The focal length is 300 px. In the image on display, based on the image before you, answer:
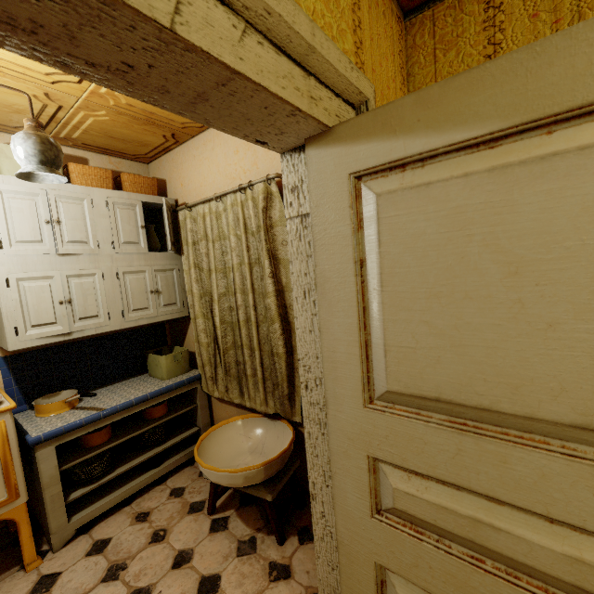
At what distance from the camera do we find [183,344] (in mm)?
3121

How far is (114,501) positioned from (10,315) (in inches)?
60.5

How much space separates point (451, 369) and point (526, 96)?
0.60m

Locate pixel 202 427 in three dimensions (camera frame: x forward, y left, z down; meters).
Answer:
(2.85, 0.90, 1.25)

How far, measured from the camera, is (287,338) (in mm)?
2055

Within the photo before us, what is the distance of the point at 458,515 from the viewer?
777 mm

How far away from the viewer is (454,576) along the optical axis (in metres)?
0.81

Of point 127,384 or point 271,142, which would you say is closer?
point 271,142

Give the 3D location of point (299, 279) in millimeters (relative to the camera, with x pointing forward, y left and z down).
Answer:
(1034, -8, -60)

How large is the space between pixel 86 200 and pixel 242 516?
2.58 meters

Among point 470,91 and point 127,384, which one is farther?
point 127,384

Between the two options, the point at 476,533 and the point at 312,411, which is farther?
the point at 312,411

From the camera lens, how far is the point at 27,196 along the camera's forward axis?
6.50ft

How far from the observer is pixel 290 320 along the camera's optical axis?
2.04 m

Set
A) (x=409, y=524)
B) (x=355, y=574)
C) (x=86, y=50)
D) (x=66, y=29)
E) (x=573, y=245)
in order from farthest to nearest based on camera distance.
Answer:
1. (x=355, y=574)
2. (x=409, y=524)
3. (x=573, y=245)
4. (x=86, y=50)
5. (x=66, y=29)

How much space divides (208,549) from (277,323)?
1498 mm

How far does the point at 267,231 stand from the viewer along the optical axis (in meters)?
1.98

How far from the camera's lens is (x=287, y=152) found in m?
1.00

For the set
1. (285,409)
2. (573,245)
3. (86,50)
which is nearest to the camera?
(86,50)

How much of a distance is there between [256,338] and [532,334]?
1.83 m

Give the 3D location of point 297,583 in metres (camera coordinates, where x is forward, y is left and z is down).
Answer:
(1.64, 0.00, 1.58)

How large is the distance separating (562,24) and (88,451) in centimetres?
352

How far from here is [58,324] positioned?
209 cm
